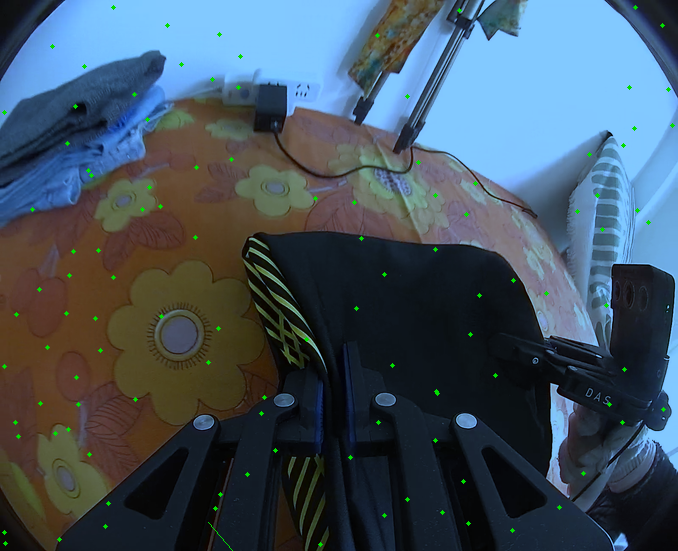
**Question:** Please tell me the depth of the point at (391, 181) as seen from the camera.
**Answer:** roughly 0.307 metres

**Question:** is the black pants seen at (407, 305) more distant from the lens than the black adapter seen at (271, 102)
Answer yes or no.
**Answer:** no

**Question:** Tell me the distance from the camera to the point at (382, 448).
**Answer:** roughly 0.065 metres

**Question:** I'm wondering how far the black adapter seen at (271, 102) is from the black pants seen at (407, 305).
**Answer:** roughly 0.268 metres

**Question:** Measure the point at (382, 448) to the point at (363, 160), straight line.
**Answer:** roughly 0.325 metres

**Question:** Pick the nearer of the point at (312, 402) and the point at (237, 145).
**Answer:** the point at (312, 402)

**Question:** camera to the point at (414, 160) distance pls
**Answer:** roughly 0.377 metres

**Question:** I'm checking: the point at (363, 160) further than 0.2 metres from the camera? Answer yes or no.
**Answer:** yes

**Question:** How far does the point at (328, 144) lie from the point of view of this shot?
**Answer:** roughly 0.308 metres

